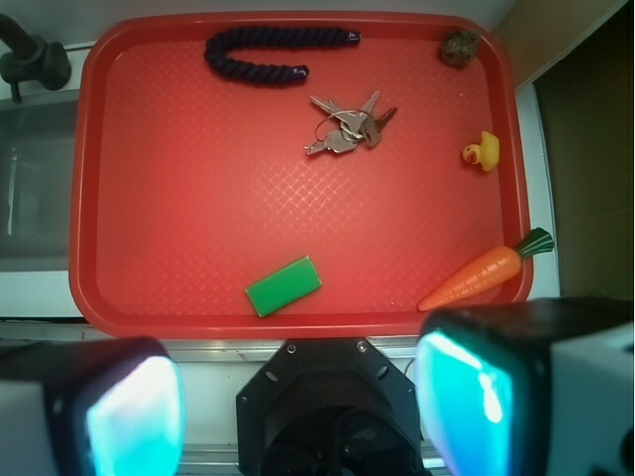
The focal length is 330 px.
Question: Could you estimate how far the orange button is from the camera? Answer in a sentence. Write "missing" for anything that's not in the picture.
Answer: missing

Question: Checking: how far is the carrot from my camera right now? Answer in a sentence. Write "missing" for anything that's not in the picture.
Answer: The distance from the camera to the carrot is 27.8 centimetres.

Question: Please give distance of the point at [347, 49] from the point at [270, 168]. Answer in a sentence.
Answer: As the crow flies, the point at [347, 49] to the point at [270, 168] is 14.3 centimetres.

